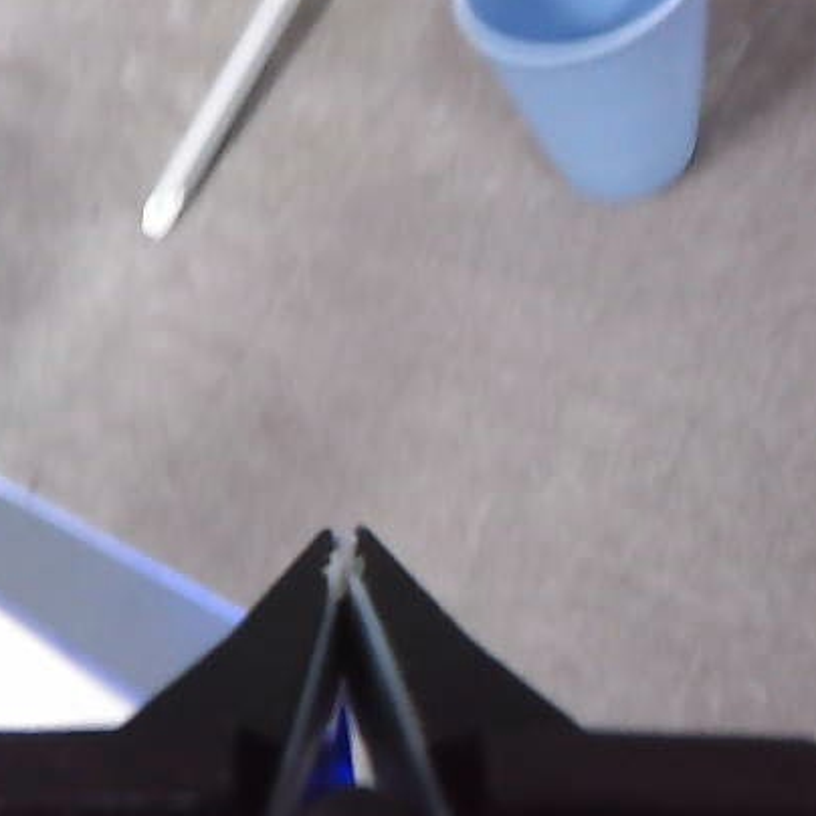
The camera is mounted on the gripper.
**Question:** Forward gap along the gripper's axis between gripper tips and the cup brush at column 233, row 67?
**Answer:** 40.0cm

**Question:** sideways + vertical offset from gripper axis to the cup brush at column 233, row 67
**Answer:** 5.9cm to the left; 5.0cm up

